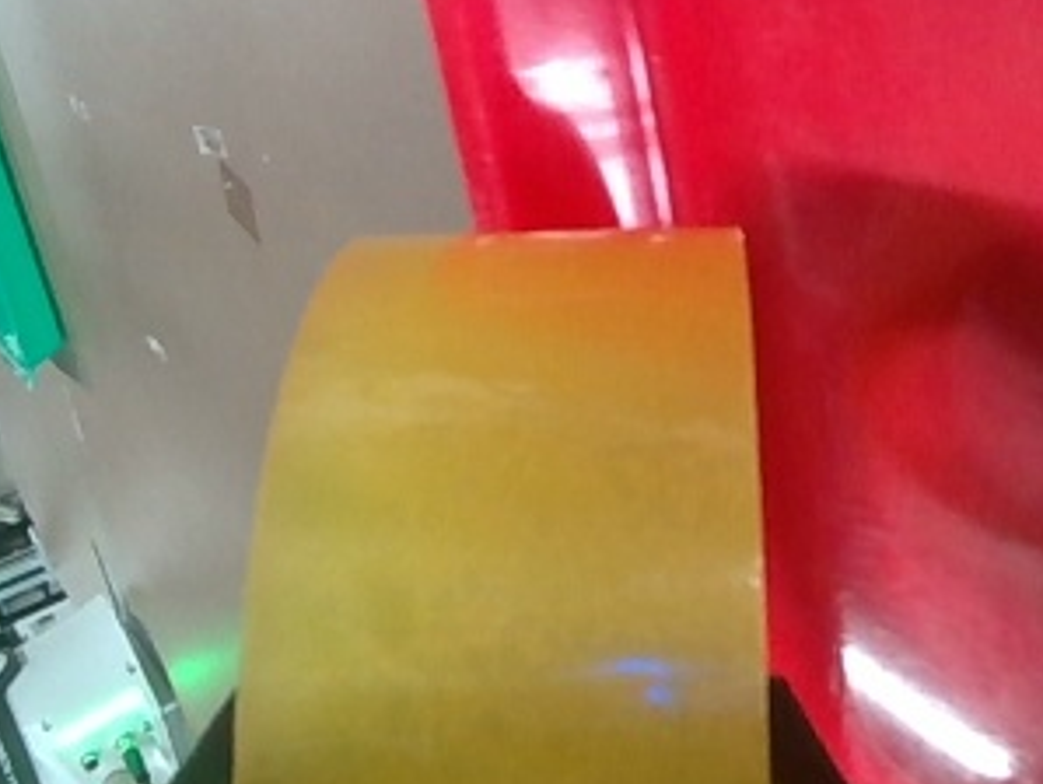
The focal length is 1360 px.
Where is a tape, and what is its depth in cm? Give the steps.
Pixel: (512, 589)
Endpoints: (243, 654), (764, 654)
Size in the image = 764 - 243 = 521 px
Physical size ≈ 4.7 cm
Depth = focal length · physical size / size in the image = 1360 · 4.7 / 521 = 12.3 cm
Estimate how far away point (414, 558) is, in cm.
12.4
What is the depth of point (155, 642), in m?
1.099
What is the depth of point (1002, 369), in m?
0.187
